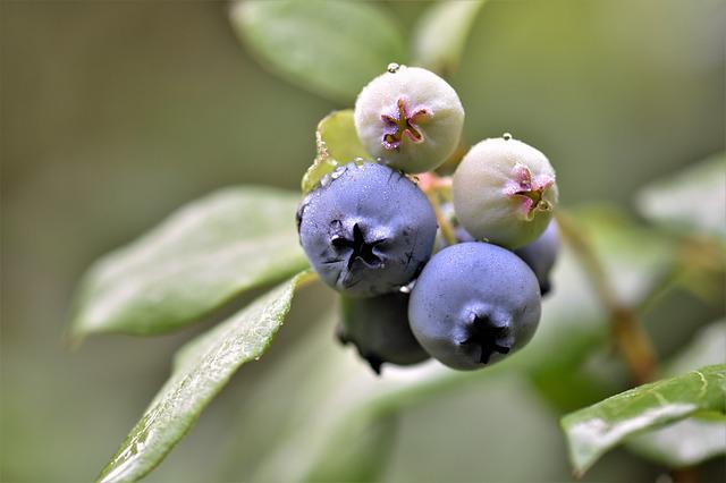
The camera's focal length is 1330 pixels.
the ripe blue blueberry located at column 366, row 229 depth: 124 millimetres.
the blueberry cluster z distance from camera: 128 millimetres.
farther from camera (the green leaf located at column 192, row 264 vs the unripe white blueberry located at column 505, row 192): The green leaf.
